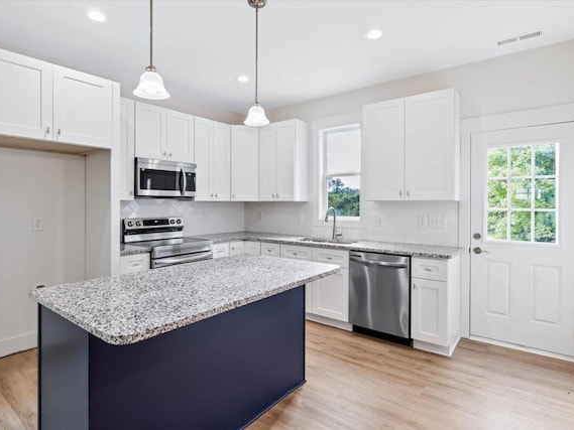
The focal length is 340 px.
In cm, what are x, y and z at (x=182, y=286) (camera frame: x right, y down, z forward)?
(-53, 36, 169)

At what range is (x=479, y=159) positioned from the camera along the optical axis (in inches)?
129

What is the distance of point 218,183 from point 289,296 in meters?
2.36

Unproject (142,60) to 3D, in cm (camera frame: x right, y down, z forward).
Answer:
(-138, -148, 318)

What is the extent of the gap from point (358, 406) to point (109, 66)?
3695 mm

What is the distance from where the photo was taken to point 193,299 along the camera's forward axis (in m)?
1.46

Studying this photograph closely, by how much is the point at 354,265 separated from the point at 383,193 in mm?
816

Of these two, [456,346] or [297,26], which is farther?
[456,346]

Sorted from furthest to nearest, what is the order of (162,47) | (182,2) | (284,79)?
1. (284,79)
2. (162,47)
3. (182,2)

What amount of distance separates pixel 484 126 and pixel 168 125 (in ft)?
10.5

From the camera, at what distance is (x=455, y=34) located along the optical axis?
2756 mm

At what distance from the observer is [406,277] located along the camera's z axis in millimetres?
3131

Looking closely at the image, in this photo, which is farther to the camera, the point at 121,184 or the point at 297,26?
the point at 121,184

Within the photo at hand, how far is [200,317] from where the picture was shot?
4.22ft

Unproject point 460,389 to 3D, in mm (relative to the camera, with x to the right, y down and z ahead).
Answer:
(1246, 1257, 2460)

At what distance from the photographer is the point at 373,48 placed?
2.98 meters

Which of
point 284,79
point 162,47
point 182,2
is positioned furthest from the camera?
point 284,79

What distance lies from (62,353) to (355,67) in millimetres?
3315

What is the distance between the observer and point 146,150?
3489mm

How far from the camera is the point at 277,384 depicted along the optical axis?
7.34ft

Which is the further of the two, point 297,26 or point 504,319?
point 504,319

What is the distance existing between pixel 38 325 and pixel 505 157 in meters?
3.74

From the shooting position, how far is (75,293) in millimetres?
1534
